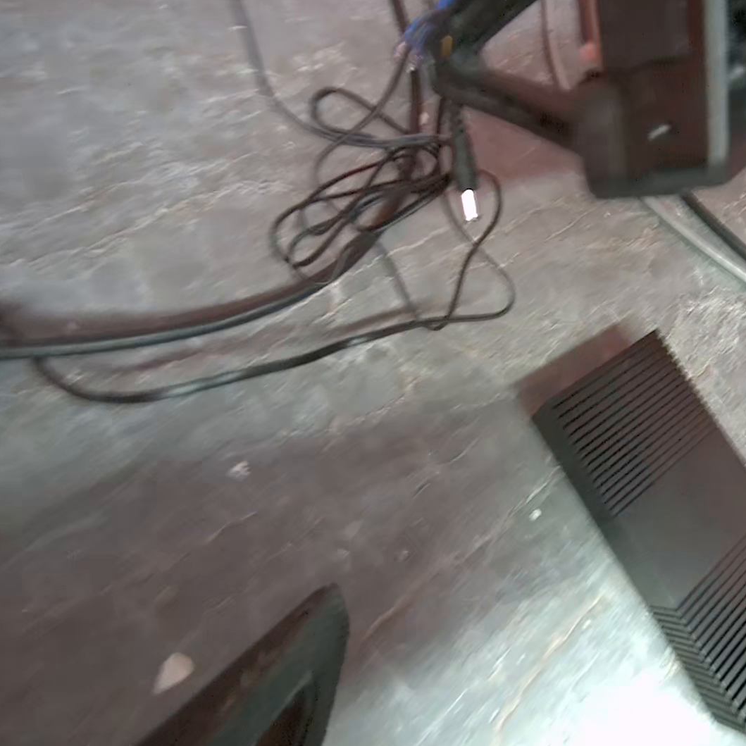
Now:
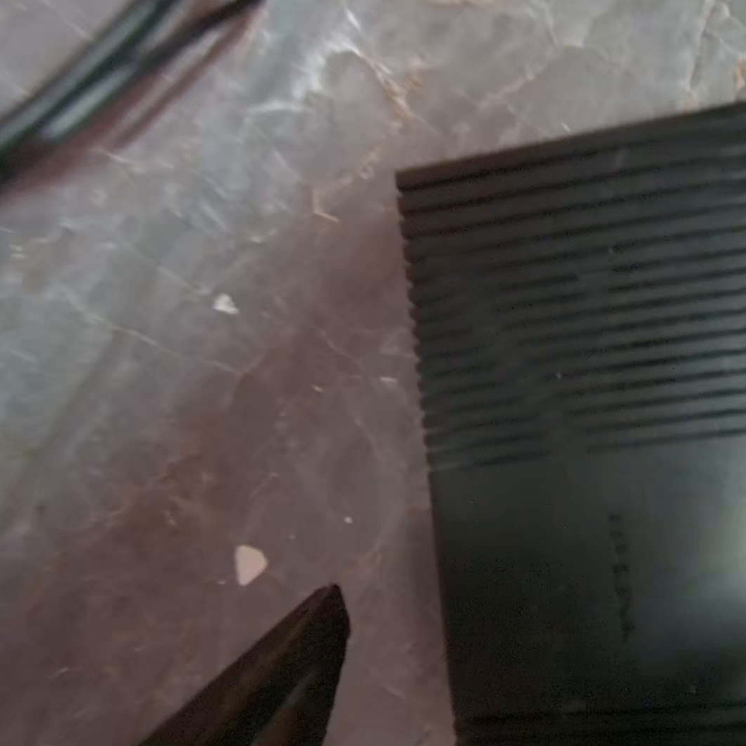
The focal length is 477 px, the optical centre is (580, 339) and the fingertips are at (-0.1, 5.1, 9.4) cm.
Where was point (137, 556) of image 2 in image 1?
[63, 649]
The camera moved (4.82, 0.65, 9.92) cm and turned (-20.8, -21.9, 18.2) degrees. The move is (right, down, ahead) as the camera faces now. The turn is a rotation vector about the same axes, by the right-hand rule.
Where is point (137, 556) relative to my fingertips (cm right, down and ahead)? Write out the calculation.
Match in image 1: (63, 649)
Lens distortion: small
Corrected for the turn = (63, 649) rotated by (20.8, 21.9, -18.2) degrees = (448, 475)
Disparity in x = 448 − 137 = 311 px
Pixels from centre = 448 − 580 = -132 px
Depth = (focal length × move right − pixels from centre × move ahead) / disparity = (477 × 4.82 − (-132) × 9.92) / 311 = (2299.14 − (-1309.44)) / 311 = 3608.58 / 311 = 11.6 cm
Right of the camera ≈ -10.8 cm
Down from the camera ≈ 5.0 cm
From the fingertips = (right, down, depth) − fingertips = (-10.8, 5.0, 11.6) − (-0.1, 5.1, 9.4) = (-10.7, -0.1, 2.2) cm
Is that point where the fingertips would close? no
